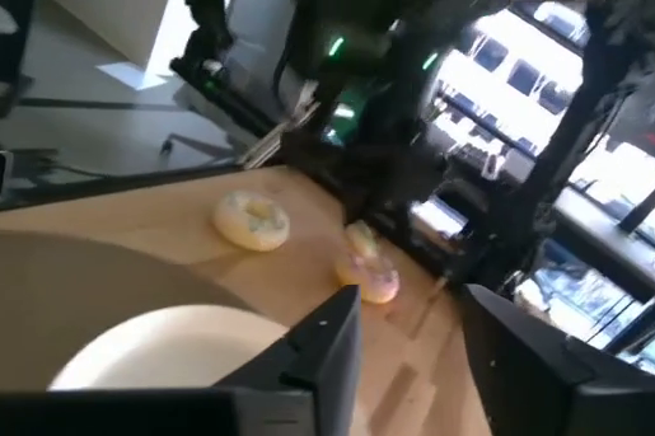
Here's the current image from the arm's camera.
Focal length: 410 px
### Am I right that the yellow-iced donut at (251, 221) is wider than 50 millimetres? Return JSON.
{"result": true}

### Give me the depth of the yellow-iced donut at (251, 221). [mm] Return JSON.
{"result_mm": 428}

